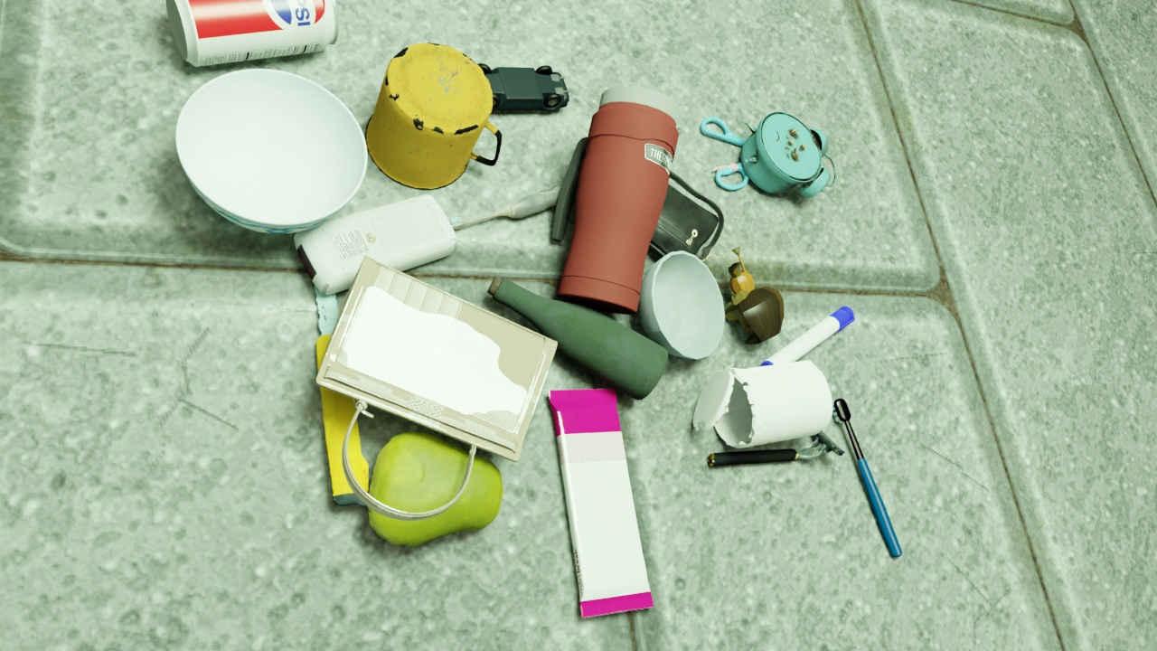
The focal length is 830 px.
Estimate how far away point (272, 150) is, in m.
0.655
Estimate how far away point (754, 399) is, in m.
0.756
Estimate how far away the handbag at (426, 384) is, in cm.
64.4
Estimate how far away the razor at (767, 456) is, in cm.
81.6
